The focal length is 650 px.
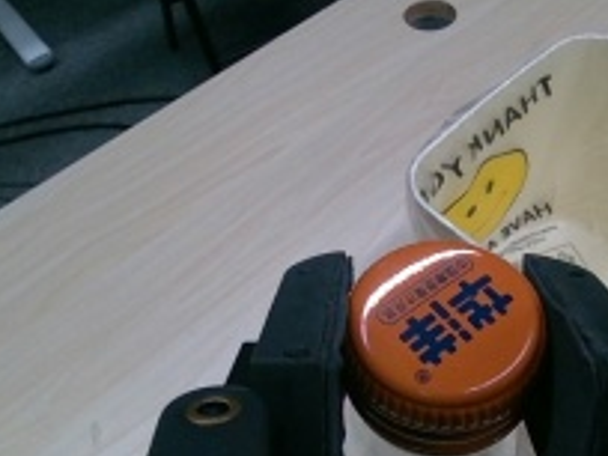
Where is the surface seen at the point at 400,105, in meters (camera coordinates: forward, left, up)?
(0.537, -0.081, 0.100)

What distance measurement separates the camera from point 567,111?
366mm

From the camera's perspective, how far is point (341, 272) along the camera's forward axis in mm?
104

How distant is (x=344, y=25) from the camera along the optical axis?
618 mm

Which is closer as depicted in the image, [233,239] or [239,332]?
[239,332]

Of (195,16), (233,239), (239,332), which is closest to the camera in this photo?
(239,332)

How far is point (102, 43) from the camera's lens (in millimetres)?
1744

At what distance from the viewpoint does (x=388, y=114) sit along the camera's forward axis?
533 mm

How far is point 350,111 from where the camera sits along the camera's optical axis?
54.3cm

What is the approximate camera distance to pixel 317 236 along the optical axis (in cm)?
46.6

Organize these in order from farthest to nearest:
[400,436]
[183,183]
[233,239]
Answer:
[183,183]
[233,239]
[400,436]

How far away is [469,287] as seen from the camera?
3.60 inches

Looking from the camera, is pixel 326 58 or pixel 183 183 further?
pixel 326 58

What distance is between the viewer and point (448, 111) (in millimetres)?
525

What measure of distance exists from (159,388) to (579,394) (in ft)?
1.206

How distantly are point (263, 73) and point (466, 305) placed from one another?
1.727 ft

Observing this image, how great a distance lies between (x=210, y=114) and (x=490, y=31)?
0.849ft

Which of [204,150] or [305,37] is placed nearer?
[204,150]

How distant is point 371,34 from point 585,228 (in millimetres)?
284

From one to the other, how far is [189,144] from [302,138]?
93 millimetres

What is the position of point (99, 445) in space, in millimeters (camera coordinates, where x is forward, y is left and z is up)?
(395, 121, -131)

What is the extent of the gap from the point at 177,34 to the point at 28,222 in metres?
1.294

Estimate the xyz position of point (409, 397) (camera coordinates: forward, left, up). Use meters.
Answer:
(0.080, -0.014, -0.022)
